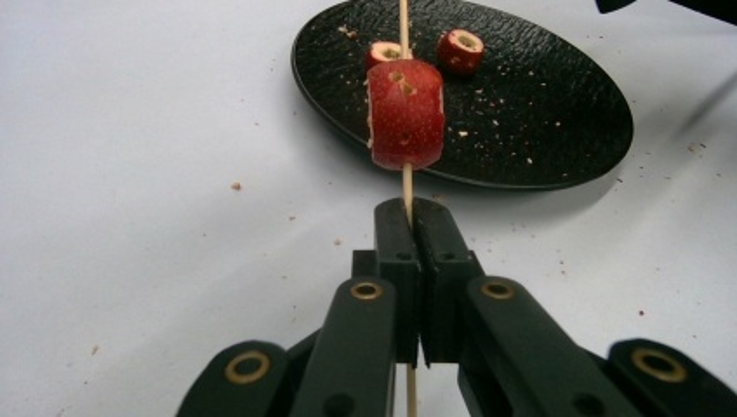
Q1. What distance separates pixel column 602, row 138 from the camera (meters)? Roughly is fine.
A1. 0.21 meters

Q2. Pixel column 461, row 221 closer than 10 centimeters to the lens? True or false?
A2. False

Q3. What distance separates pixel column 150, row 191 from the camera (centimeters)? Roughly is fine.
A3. 17 centimeters

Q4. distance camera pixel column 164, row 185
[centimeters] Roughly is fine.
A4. 17 centimeters

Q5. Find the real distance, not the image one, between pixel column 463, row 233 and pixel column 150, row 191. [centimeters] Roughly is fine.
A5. 15 centimeters

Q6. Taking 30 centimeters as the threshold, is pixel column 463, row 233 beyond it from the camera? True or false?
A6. False

